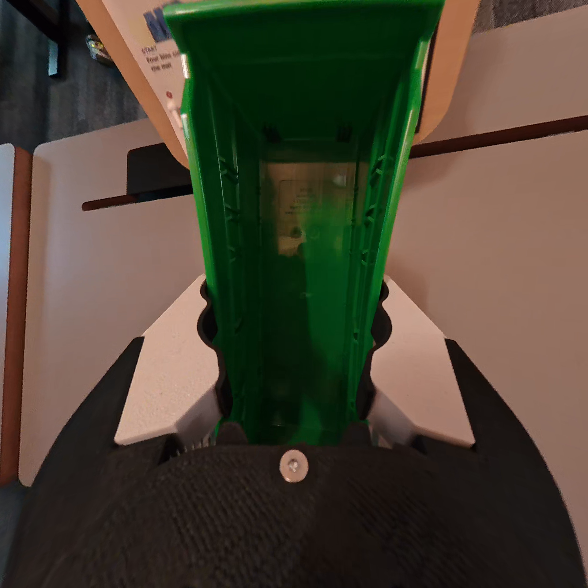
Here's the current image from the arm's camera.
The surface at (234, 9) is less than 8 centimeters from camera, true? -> No.
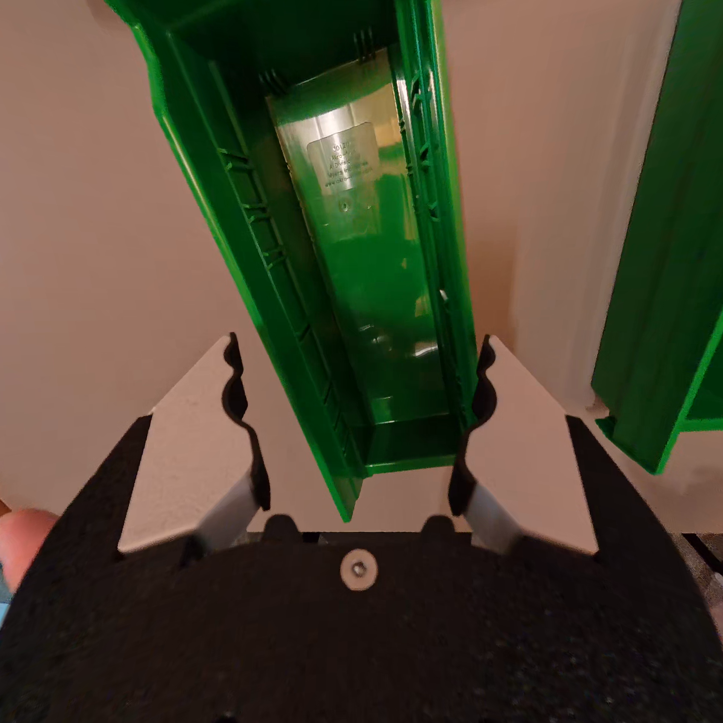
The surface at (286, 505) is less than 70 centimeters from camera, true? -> Yes.
